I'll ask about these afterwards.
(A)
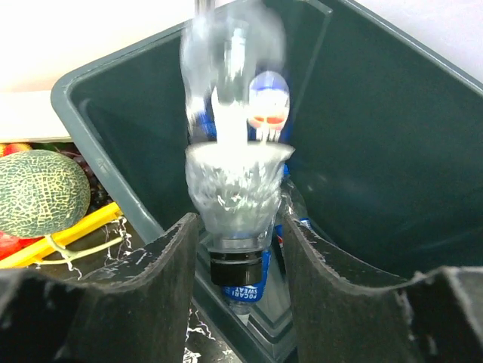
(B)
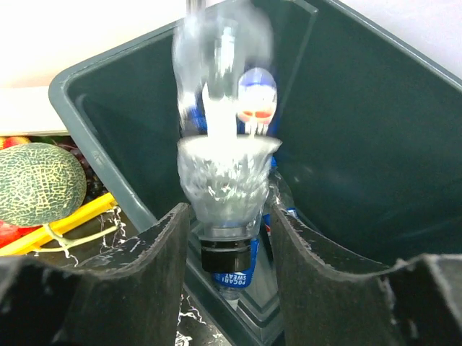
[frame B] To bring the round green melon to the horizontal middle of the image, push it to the right.
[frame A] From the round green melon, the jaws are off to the right as seen in the photo.
